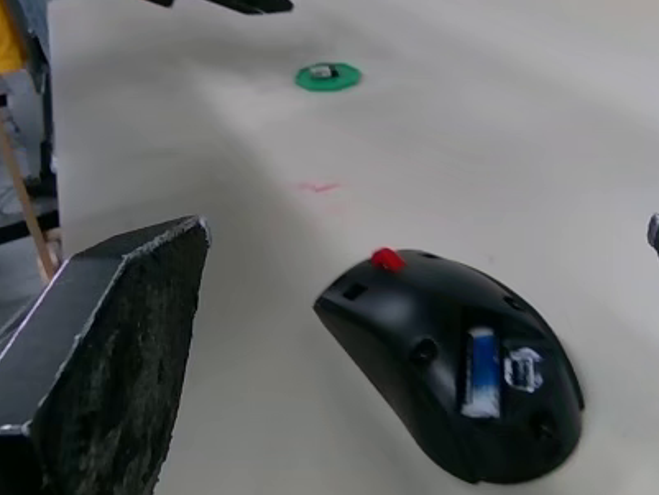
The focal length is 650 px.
What depth would a depth sensor at the camera report for the surface at (x=618, y=423)? (in cm) Round it.

21cm

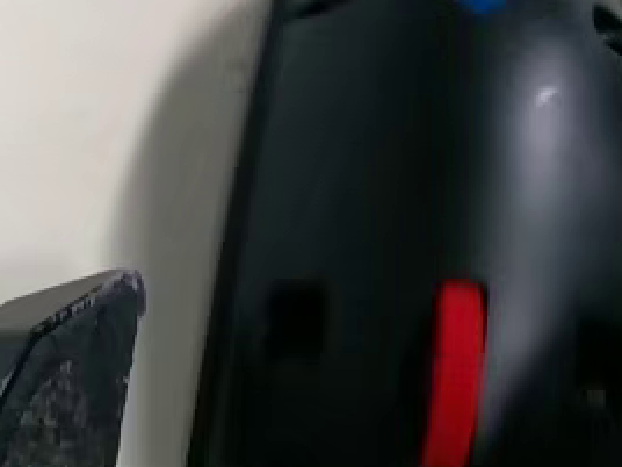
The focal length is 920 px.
What depth would a depth sensor at the camera report for the red wheel at (x=456, y=379)? (in cm) Round it.

10cm

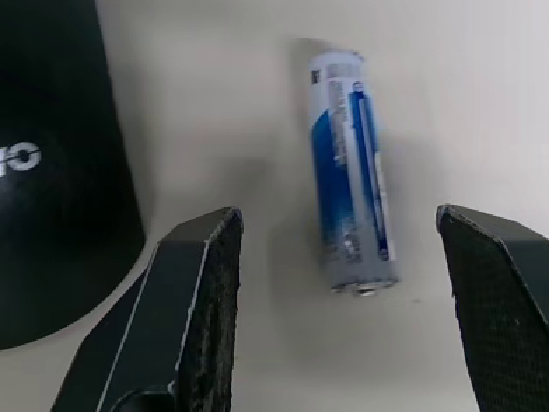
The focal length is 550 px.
What depth would a depth sensor at the camera report for the surface at (x=488, y=316)? (in cm) Round it.

8cm

